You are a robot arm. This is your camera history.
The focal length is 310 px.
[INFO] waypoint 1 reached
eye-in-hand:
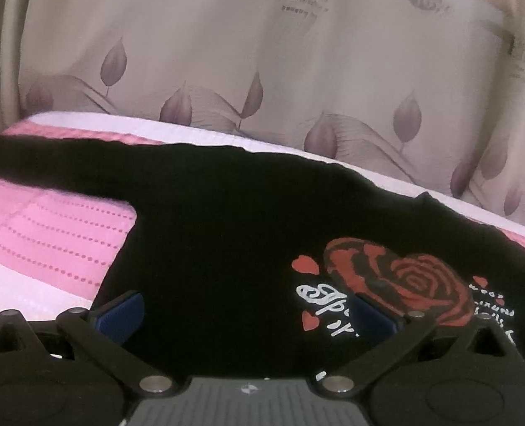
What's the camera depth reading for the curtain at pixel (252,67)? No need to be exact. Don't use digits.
Seventeen inches.
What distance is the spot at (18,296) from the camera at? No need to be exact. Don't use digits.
Six inches.
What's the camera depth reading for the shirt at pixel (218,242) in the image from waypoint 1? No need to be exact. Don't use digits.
Nine inches.
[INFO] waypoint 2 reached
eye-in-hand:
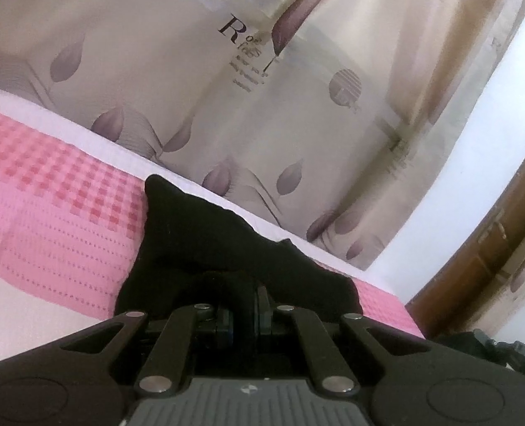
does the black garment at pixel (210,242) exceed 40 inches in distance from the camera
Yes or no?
No.
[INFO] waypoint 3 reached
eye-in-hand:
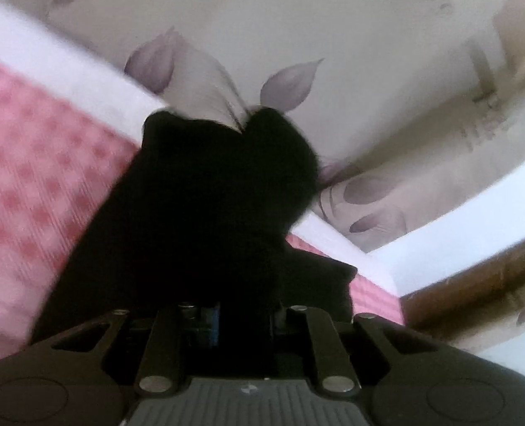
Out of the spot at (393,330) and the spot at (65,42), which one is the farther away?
The spot at (65,42).
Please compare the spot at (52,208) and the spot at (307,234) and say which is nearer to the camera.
The spot at (52,208).
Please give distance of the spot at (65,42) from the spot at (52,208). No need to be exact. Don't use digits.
Eight inches.
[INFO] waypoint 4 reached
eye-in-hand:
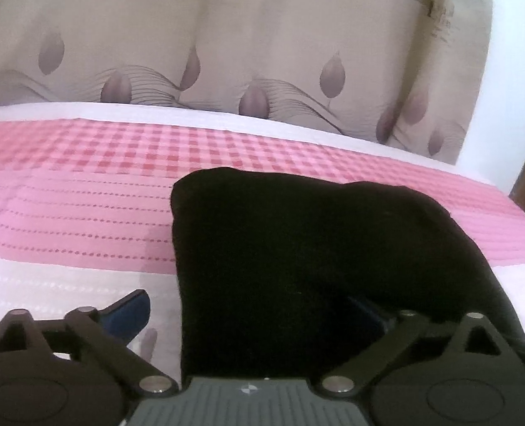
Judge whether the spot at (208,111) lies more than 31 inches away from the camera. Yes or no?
No.
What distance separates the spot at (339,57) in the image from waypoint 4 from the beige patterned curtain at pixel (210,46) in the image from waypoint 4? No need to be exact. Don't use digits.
Nine inches.
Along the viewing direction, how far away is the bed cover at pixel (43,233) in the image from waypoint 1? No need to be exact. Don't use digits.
Eight inches.
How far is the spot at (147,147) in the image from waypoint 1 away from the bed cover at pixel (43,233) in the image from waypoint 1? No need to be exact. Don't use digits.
Seven inches.
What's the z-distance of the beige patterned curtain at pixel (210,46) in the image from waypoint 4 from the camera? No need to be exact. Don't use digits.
Seventeen inches.
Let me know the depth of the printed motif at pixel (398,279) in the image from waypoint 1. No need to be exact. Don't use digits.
Ten inches.
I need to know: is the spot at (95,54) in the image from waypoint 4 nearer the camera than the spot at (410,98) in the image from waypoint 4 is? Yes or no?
Yes.
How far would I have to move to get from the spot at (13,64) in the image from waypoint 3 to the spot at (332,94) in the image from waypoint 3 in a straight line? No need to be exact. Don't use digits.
Thirteen inches.
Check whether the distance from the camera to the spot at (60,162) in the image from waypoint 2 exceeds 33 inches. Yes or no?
No.
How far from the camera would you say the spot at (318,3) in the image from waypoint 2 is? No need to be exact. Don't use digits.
Sixteen inches.
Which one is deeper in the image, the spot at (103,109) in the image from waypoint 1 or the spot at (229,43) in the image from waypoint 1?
The spot at (103,109) in the image from waypoint 1.
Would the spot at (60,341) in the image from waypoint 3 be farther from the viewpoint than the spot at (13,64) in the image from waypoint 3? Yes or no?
No.
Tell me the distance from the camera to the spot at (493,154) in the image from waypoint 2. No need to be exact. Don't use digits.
Thirty-one inches.
